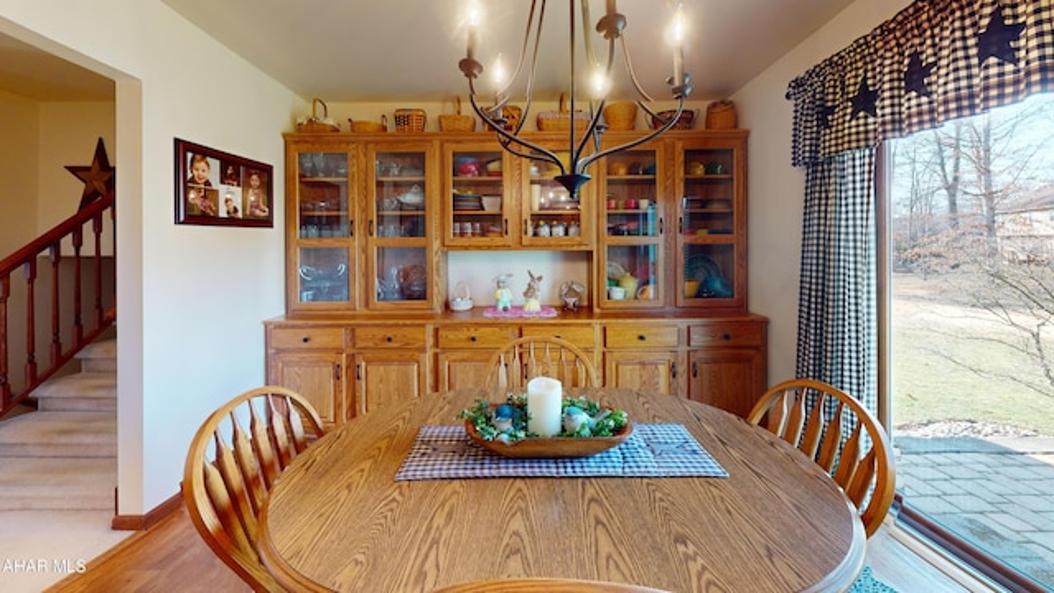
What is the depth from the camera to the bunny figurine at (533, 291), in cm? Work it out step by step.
Opposite edges: (530, 270), (529, 312)
Actual span across the line of sight ~ 29.3 cm
Span in pixels = sqrt((530 - 529)**2 + (312 - 270)**2) = 42 px
Focal length ~ 470 px
Depth = focal length * actual span / span in pixels = 470 * 29.3 / 42 = 327.9 cm
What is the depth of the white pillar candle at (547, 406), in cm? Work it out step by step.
Opposite edges: (544, 376), (544, 437)
Actual span across the line of sight ~ 15.6 cm
Span in pixels = 437 - 376 = 61 px
Depth = focal length * actual span / span in pixels = 470 * 15.6 / 61 = 120.2 cm
